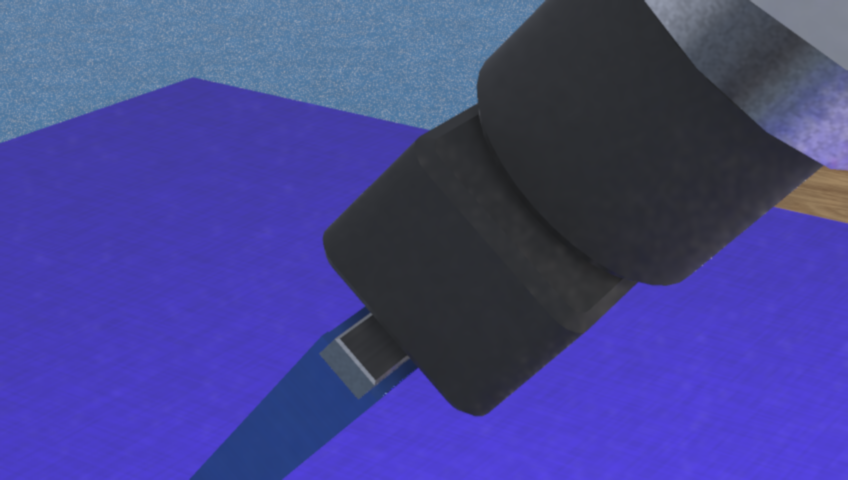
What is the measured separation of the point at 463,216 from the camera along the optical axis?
0.327 metres

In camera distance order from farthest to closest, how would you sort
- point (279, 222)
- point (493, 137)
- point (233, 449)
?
point (279, 222), point (233, 449), point (493, 137)

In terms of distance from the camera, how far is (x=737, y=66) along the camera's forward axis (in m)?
0.301

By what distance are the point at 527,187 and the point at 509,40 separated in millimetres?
33

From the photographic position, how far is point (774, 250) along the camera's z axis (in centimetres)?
131.6

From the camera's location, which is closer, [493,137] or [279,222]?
[493,137]

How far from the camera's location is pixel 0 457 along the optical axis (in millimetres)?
986

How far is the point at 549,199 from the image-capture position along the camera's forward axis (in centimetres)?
33.1

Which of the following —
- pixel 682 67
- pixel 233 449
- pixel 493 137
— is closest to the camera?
pixel 682 67

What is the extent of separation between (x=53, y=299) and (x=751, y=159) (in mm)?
926

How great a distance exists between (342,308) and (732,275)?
0.284 meters

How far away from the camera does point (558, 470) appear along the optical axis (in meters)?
0.991

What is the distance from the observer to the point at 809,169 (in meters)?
0.329

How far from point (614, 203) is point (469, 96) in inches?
166.98

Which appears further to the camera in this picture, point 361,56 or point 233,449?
point 361,56

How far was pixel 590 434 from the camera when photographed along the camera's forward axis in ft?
3.389

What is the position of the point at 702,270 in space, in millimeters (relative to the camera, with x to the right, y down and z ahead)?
(199, 22, 1275)

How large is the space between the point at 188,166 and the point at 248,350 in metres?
0.360

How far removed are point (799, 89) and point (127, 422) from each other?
30.58 inches

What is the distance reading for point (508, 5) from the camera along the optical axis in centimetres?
547.0

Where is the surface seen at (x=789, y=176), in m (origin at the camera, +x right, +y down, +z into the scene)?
(0.067, -0.012, 0.327)

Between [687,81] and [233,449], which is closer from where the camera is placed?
[687,81]

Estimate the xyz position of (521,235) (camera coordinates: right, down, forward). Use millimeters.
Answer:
(18, -1, 330)
